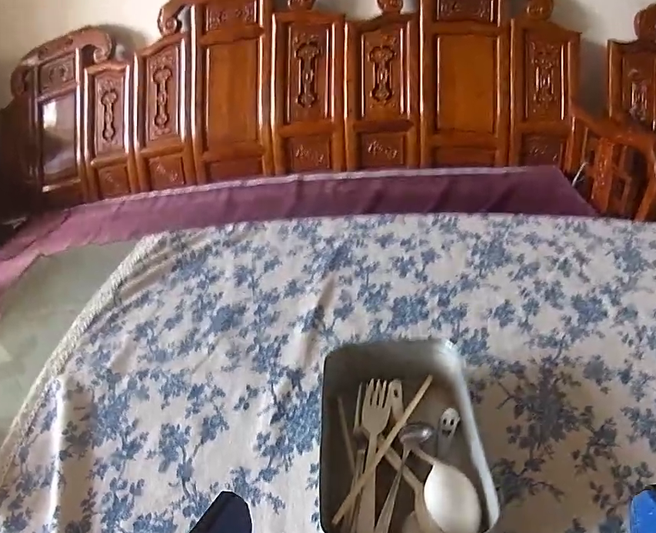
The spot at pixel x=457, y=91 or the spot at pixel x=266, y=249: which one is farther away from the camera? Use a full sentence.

Of the spot at pixel x=457, y=91 and the spot at pixel x=266, y=249, the more distant from the viewpoint is the spot at pixel x=457, y=91.

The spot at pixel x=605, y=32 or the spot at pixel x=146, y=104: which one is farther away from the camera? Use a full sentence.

Of the spot at pixel x=605, y=32 and the spot at pixel x=146, y=104, the more distant from the viewpoint is the spot at pixel x=146, y=104.

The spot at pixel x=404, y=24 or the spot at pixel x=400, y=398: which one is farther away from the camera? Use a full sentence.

Of the spot at pixel x=404, y=24 and the spot at pixel x=400, y=398, the more distant from the viewpoint is the spot at pixel x=404, y=24.

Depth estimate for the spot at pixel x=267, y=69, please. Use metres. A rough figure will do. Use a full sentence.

Relative to the camera, the spot at pixel x=267, y=69 sits at a depth of 1.4 m.

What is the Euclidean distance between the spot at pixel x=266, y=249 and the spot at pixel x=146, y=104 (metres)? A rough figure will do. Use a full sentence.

Measured point to point, the spot at pixel x=266, y=249 and the spot at pixel x=146, y=104 are 1.0 m apart.

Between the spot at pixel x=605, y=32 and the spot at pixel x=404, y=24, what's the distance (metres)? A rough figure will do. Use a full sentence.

From the spot at pixel x=605, y=32 to the spot at pixel x=404, y=24 it is 0.6 m.

